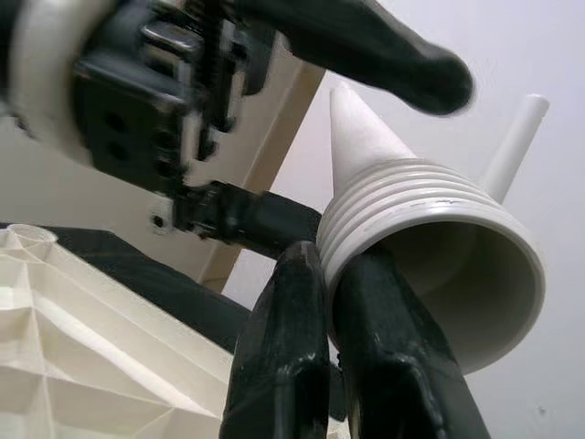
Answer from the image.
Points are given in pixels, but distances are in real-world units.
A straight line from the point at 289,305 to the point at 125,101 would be 79 millimeters long.
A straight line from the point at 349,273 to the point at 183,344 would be 386 millimeters long.
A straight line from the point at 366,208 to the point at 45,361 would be 329 millimeters long.
